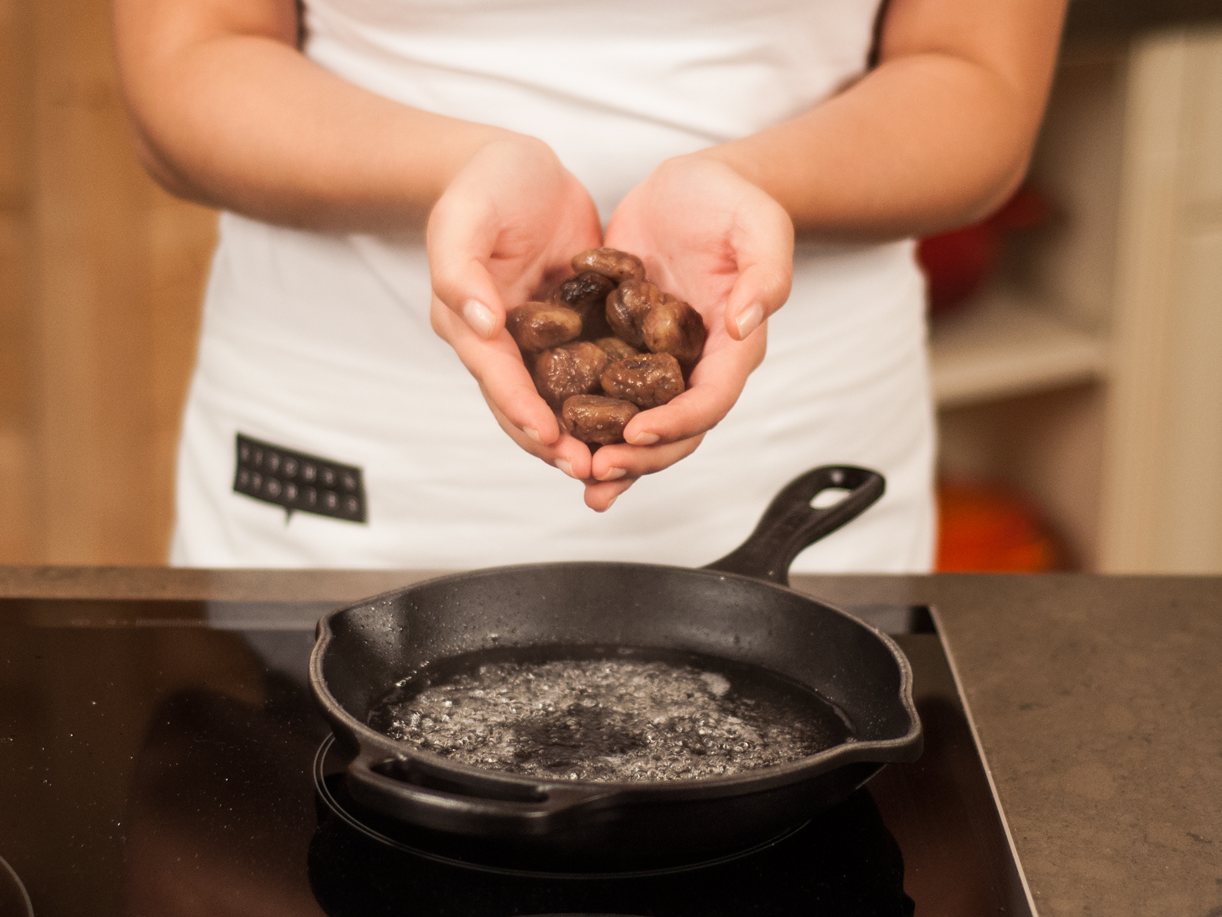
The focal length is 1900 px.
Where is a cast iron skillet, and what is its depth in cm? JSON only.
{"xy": [623, 618], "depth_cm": 84.1}
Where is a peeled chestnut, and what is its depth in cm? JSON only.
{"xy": [644, 379], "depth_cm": 85.0}
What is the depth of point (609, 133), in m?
1.015
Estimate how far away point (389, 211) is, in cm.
95.5
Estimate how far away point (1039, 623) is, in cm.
90.7
